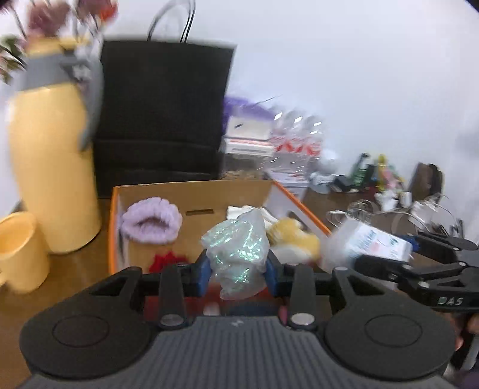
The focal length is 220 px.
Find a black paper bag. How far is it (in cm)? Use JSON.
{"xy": [162, 120], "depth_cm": 37.6}
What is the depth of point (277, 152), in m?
0.553
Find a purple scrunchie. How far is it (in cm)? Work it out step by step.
Position in the image: (151, 220)
Endpoints: (151, 197), (151, 244)
Apparent span = 244 - 197 = 47 px
True span ≈ 7.2 cm
Distance = focal length × true span / apparent span = 220 × 7.2 / 47 = 33.7 cm
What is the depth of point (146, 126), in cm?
37.3
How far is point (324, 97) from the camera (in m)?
0.551
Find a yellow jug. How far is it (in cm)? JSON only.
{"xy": [54, 168], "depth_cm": 20.9}
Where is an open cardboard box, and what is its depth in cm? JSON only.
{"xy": [195, 194], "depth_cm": 41.1}
